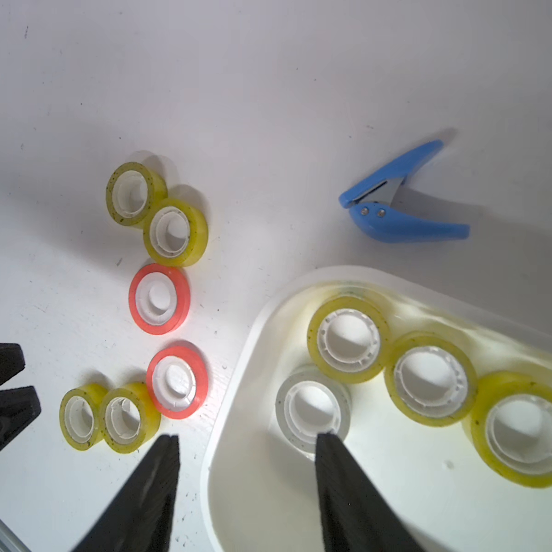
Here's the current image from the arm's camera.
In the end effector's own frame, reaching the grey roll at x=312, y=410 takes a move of 4.6 cm right, 8.3 cm down and 8.7 cm forward.
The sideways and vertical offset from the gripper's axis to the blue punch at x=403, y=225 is 8.9 cm right and 3.3 cm up.
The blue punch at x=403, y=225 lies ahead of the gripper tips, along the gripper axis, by 10.5 cm.
